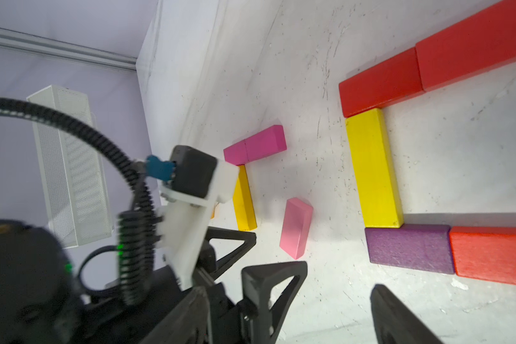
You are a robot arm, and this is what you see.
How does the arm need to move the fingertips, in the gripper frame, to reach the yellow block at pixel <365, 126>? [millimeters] right by 64, up by 43, forward by 114
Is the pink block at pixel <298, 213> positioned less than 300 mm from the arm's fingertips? yep
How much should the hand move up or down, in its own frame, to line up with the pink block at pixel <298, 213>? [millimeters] down by 60
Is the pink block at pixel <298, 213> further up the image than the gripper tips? yep
